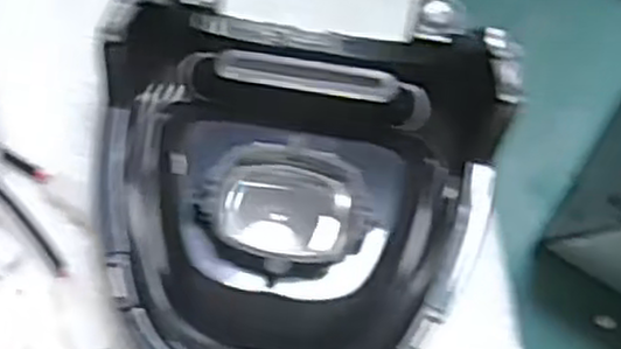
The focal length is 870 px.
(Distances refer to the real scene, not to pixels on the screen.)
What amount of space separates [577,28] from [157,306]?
0.656ft

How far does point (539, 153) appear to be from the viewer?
348 millimetres

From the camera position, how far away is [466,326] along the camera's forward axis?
0.321 metres

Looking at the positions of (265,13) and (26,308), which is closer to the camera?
(26,308)

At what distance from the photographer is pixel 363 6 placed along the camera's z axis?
0.349 m

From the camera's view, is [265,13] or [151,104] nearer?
[151,104]

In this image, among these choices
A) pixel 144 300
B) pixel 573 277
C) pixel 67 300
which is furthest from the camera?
pixel 573 277

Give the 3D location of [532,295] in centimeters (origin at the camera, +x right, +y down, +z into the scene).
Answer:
(8.2, 4.5, 33.3)

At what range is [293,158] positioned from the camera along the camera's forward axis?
0.279m

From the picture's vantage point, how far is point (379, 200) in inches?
11.74

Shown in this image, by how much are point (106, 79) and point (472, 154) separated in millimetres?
121

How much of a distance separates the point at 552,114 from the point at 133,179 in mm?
167

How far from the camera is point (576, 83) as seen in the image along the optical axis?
0.354 metres

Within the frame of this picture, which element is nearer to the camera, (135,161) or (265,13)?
(135,161)

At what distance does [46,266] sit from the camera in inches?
12.03

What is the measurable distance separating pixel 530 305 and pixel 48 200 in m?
0.182

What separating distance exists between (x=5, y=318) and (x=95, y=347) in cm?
3.4

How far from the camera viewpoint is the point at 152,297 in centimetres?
27.7

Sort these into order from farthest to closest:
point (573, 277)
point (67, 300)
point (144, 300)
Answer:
point (573, 277) → point (67, 300) → point (144, 300)

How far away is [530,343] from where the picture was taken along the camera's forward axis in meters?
0.331

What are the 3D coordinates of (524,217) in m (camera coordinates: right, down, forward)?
(0.080, 0.017, 0.341)

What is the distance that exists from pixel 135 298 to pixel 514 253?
5.73 inches

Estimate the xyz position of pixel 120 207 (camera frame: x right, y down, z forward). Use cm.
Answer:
(-6.2, 1.1, 28.2)
